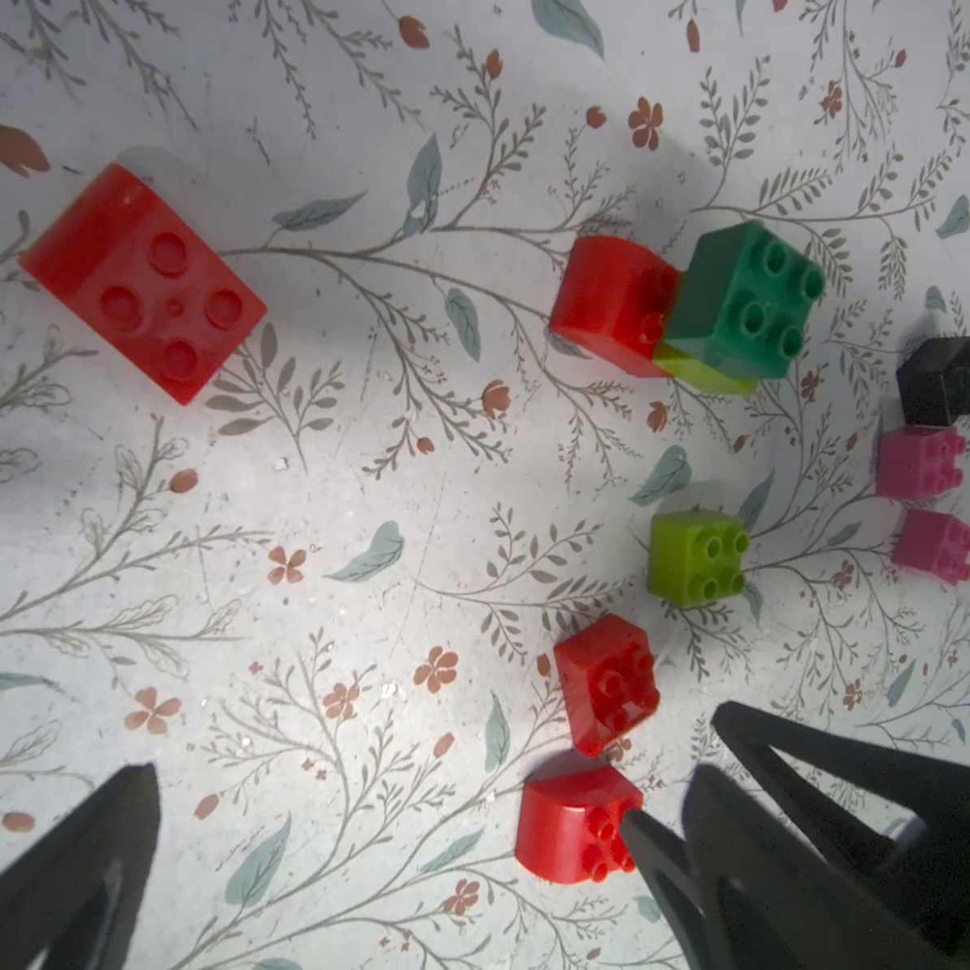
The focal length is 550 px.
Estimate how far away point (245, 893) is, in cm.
18.2
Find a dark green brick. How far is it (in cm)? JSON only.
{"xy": [744, 297], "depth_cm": 15.3}
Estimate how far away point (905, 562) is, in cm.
30.6
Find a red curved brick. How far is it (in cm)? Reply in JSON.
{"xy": [614, 305], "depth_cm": 18.2}
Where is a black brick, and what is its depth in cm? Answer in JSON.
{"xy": [943, 381], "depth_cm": 27.2}
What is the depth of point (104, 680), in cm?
15.4
